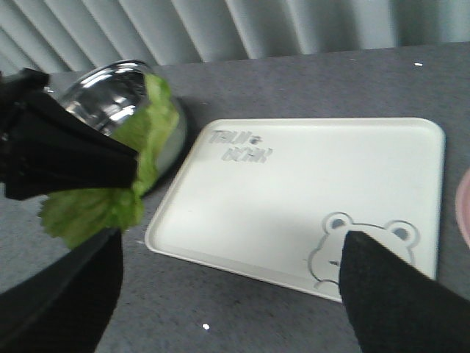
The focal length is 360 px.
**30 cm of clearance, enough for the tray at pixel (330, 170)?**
No.

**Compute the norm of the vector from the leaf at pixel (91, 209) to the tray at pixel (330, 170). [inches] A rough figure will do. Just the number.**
13

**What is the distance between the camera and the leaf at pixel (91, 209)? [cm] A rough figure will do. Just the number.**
25

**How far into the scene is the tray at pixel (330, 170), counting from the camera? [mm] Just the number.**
499

